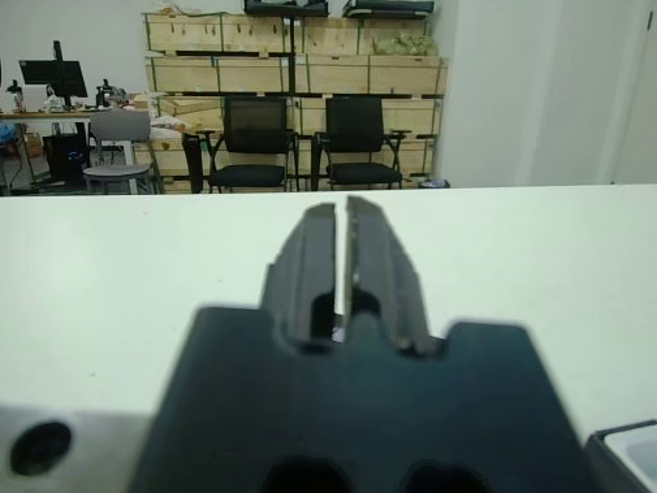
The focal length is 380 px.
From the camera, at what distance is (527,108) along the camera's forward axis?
8.360 ft

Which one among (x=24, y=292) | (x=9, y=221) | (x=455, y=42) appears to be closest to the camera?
(x=24, y=292)

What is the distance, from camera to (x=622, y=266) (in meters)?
0.389

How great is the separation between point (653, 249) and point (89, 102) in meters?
3.754

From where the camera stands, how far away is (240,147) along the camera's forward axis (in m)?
2.500

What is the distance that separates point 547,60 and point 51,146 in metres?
3.630

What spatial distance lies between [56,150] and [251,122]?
1.699 meters

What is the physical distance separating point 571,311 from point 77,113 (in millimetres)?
3024

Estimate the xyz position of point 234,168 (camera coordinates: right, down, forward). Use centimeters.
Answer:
(-59.4, -49.6, 245.0)

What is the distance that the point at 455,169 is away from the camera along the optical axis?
2670mm

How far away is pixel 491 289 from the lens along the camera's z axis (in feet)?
1.147

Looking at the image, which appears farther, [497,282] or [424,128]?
[424,128]

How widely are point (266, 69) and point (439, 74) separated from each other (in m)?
1.166

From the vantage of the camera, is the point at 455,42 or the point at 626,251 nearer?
the point at 626,251

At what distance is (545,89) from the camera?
8.234 feet

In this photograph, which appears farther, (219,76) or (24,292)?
(219,76)

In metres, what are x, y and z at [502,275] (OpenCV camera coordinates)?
(0.173, 0.028, 0.376)

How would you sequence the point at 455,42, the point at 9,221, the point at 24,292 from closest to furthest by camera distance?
the point at 24,292 → the point at 9,221 → the point at 455,42

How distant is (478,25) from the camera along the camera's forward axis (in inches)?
93.16

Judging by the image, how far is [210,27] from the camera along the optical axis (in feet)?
8.081

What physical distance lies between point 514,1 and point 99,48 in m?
3.240

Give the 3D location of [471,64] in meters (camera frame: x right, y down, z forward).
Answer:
(0.925, -1.180, 2.446)

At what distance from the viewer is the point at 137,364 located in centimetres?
26.3
